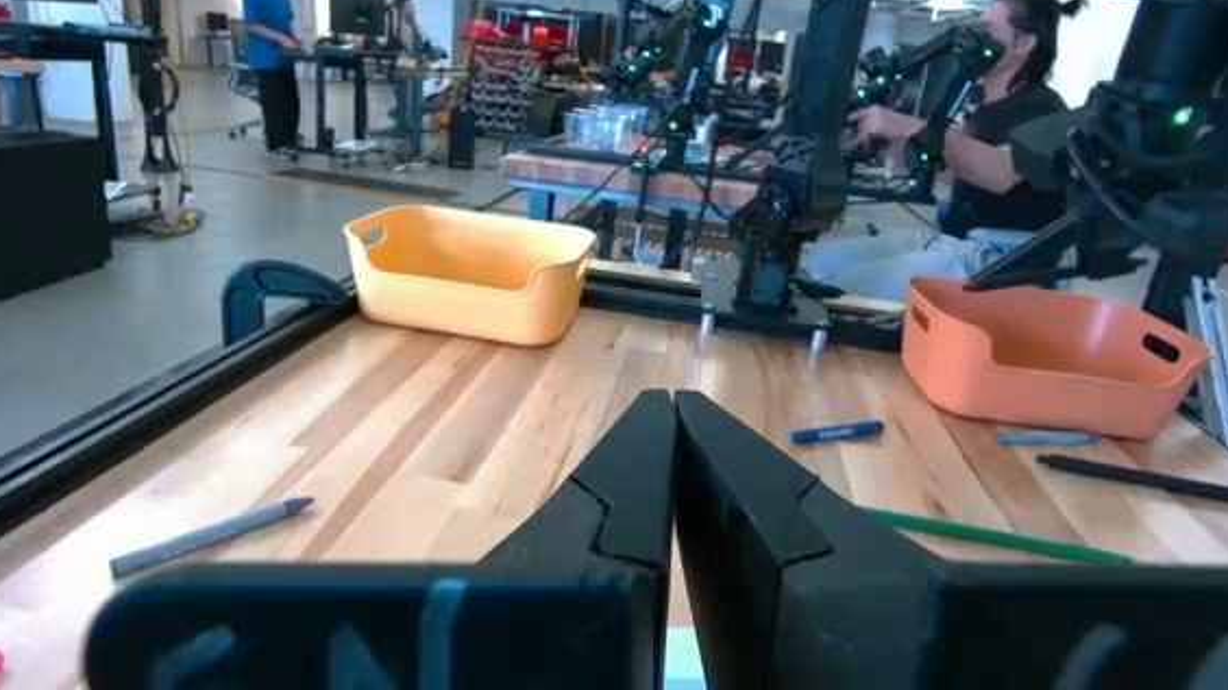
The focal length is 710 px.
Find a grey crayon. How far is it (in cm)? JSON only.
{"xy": [249, 523], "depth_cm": 34.0}
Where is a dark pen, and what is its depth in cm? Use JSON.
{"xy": [1133, 475], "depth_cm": 48.0}
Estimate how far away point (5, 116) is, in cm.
331.4
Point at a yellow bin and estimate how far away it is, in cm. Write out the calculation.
Position in the image: (490, 290)
Endpoints: (352, 258), (580, 290)
Apparent size = sqrt((580 - 352)^2 + (290 - 258)^2) = 230 px
Physical size ≈ 19.3 cm
Depth = focal length * physical size / apparent size = 710 * 19.3 / 230 = 59.6 cm
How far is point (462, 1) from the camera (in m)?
4.52
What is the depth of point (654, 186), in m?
1.73
